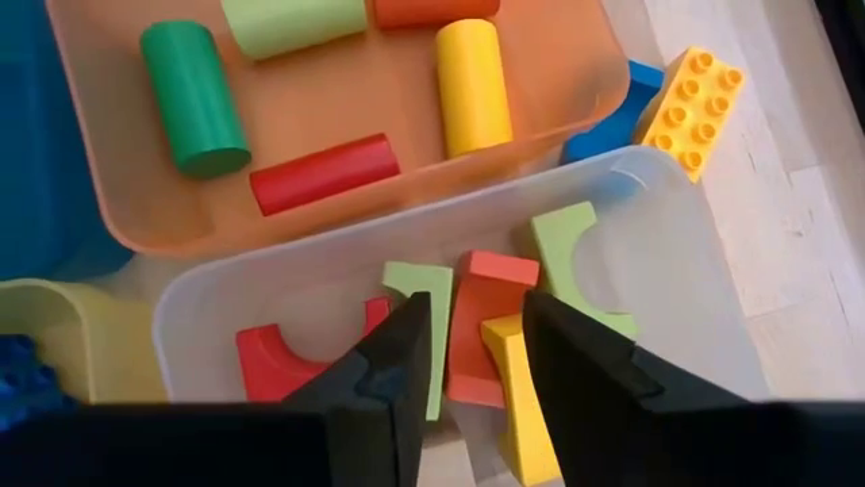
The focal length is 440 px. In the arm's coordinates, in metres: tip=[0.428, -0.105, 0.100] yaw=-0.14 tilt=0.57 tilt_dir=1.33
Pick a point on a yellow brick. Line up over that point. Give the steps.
Yellow brick: at (685, 115)
Spot straight below the gripper: (444, 326)
Error right in the picture ≈ 0.114 m
Error up in the picture ≈ 0.098 m
Picture right, in the arm's axes = (cos(yaw), sin(yaw)) = (cos(-0.14), sin(-0.14)) = (0.990, -0.140)
Picture up, in the arm's axes = (-sin(yaw), cos(yaw)) = (0.140, 0.990)
Move = error right * picture right + error up * picture up = 0.114 * (0.990, -0.140) + 0.098 * (0.140, 0.990) = (0.127, 0.081) m
Goal = tip + move = (0.428, -0.105) + (0.127, 0.081) = (0.555, -0.024) m
Distance to move = sqrt(0.127^2 + 0.081^2) = 0.151 m
Lined up before moving (within 0.02 m)? 0.151 >= 0.02, so no
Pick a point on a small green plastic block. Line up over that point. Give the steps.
Small green plastic block: at (410, 277)
Spot straight below the gripper: (444, 326)
Error right in the picture ≈ -0.015 m
Error up in the picture ≈ 0.019 m
Picture right, in the arm's axes = (cos(yaw), sin(yaw)) = (cos(-0.14), sin(-0.14)) = (0.990, -0.140)
Picture up, in the arm's axes = (-sin(yaw), cos(yaw)) = (0.140, 0.990)
Move = error right * picture right + error up * picture up = -0.015 * (0.990, -0.140) + 0.019 * (0.140, 0.990) = (-0.012, 0.021) m
Goal = tip + move = (0.428, -0.105) + (-0.012, 0.021) = (0.416, -0.084) m
Distance to move = sqrt((-0.012)^2 + 0.021^2) = 0.024 m
Lined up before moving (within 0.02 m)? 0.024 >= 0.02, so no
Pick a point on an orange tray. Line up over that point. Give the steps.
Orange tray: at (331, 94)
Spot straight below the gripper: (444, 326)
Error right in the picture ≈ -0.053 m
Error up in the picture ≈ 0.113 m
Picture right, in the arm's axes = (cos(yaw), sin(yaw)) = (cos(-0.14), sin(-0.14)) = (0.990, -0.140)
Picture up, in the arm's axes = (-sin(yaw), cos(yaw)) = (0.140, 0.990)
Move = error right * picture right + error up * picture up = -0.053 * (0.990, -0.140) + 0.113 * (0.140, 0.990) = (-0.037, 0.119) m
Goal = tip + move = (0.428, -0.105) + (-0.037, 0.119) = (0.391, 0.014) m
Distance to move = sqrt((-0.037)^2 + 0.119^2) = 0.125 m
Lined up before moving (within 0.02 m)? 0.125 >= 0.02, so no
